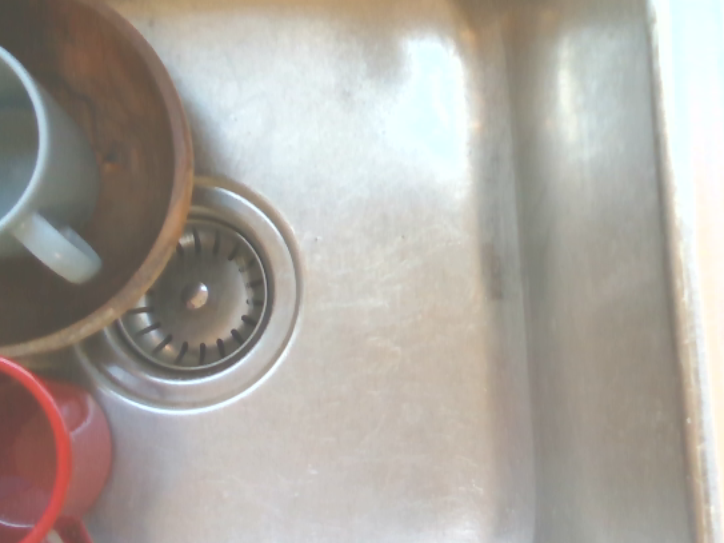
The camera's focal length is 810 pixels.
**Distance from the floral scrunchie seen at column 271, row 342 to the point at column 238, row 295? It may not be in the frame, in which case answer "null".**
null

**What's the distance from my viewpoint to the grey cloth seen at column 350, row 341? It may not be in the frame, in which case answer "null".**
null

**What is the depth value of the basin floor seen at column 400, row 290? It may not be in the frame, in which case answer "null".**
40.2 centimeters.

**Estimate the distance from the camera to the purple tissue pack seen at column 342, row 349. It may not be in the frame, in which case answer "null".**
null

